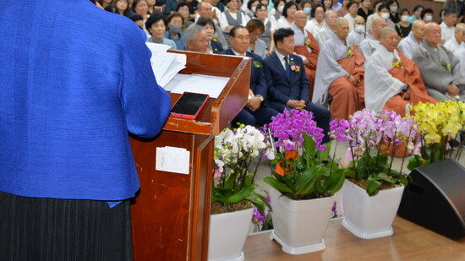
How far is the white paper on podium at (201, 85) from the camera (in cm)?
178.0
